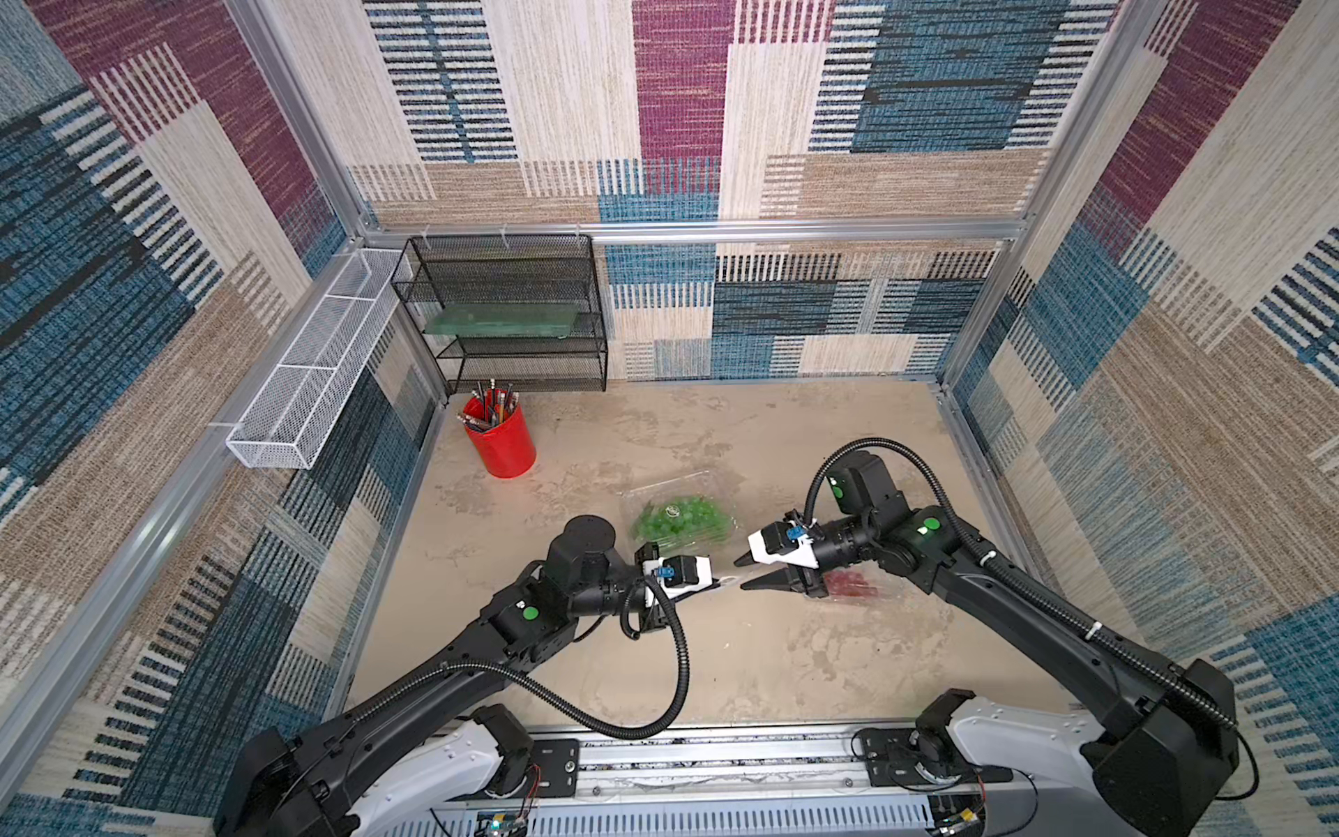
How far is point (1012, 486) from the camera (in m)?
1.058
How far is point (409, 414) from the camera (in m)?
1.138
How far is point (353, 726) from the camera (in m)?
0.438
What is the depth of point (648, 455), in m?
1.124
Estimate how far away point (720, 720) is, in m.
0.795
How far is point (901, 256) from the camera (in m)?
1.032
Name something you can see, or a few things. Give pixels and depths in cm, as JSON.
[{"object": "aluminium base rail", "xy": [802, 780], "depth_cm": 74.1}, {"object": "green tray on shelf", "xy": [465, 320], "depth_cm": 100.0}, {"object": "black wire mesh shelf", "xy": [489, 308], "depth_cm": 109.2}, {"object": "red pen cup", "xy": [496, 426], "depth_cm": 97.1}, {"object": "pens in cup", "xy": [491, 408], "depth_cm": 100.8}]
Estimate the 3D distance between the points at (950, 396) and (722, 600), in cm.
77.2
